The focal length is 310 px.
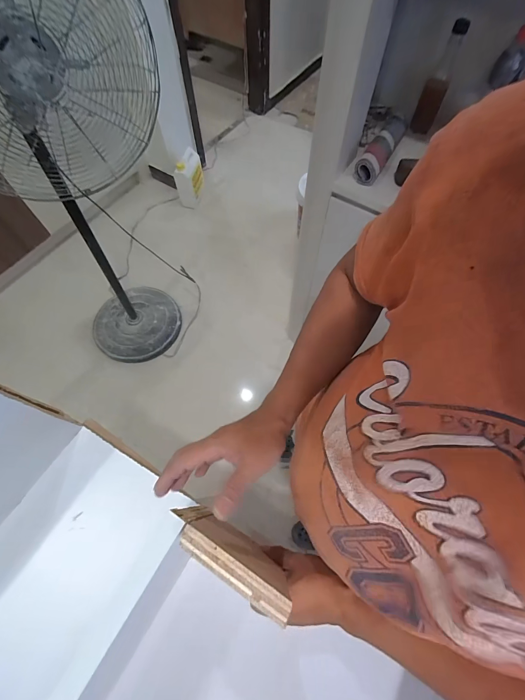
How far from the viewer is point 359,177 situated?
2.338ft

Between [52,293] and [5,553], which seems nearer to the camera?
[5,553]

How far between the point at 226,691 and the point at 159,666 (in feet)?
0.32

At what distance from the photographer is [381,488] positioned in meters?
0.26

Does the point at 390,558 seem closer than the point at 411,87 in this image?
Yes

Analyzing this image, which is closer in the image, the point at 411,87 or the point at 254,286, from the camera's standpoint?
the point at 411,87

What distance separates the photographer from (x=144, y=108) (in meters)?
0.82

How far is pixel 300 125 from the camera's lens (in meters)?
2.38

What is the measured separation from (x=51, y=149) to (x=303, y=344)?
913mm

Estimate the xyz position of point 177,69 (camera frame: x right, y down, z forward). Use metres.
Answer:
(-0.467, -1.550, 1.701)

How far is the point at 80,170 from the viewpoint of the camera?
2.888ft

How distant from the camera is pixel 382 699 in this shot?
40.9 cm

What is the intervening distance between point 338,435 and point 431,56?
100.0 cm

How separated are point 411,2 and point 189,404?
1380 mm

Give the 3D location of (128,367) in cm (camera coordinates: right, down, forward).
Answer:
(-61.2, 7.8, 145.9)

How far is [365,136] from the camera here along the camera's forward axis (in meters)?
0.76

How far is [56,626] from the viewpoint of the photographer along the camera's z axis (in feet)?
1.45

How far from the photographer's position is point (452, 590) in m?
0.21

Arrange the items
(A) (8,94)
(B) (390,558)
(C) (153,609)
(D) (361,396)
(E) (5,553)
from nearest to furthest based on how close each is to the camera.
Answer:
(B) (390,558) < (D) (361,396) < (C) (153,609) < (E) (5,553) < (A) (8,94)

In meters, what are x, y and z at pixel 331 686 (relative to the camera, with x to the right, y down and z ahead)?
(0.093, 0.449, 0.425)

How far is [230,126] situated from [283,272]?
148.4cm

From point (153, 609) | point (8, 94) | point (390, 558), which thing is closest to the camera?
point (390, 558)

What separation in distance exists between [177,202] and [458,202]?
6.522 feet
